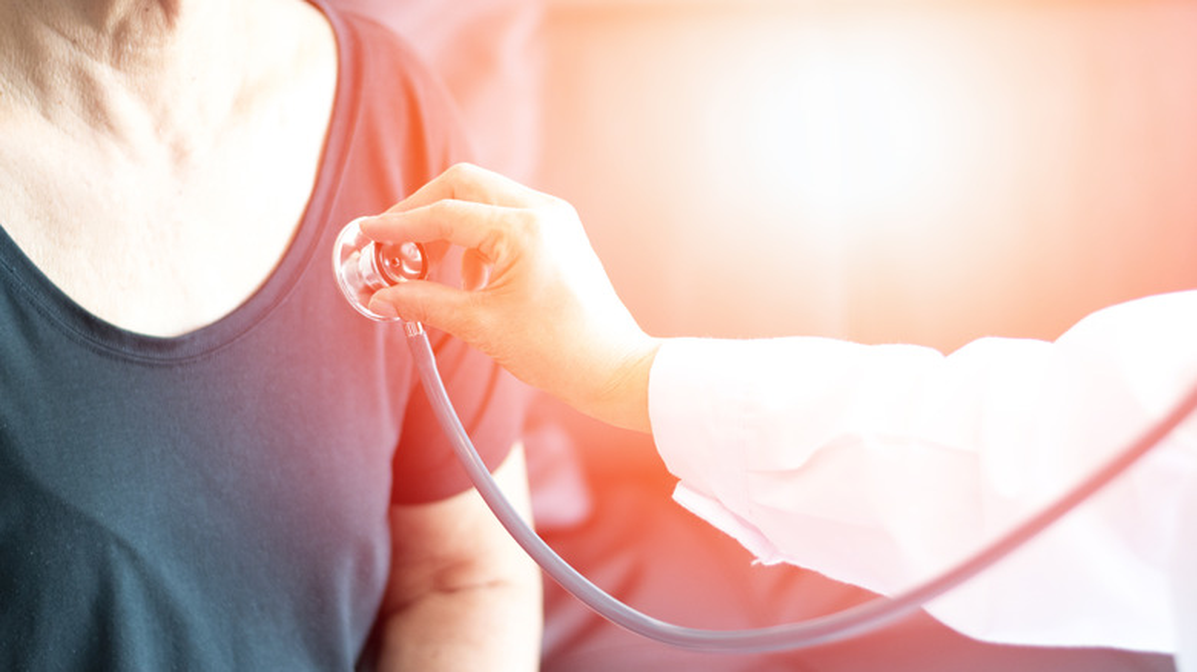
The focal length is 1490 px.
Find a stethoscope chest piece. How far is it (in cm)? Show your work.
Position in the image: (373, 267)
Edge pixels: (333, 266), (427, 267)
Size in the image = √((427 - 333)² + (267 - 266)²) = 94 px
Real size ≈ 3.9 cm
Distance from the camera = focal length × real size / size in the image = 1490 × 3.9 / 94 = 61.8 cm
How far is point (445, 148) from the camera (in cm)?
77.9
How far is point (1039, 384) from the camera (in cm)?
62.8
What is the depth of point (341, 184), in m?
0.73
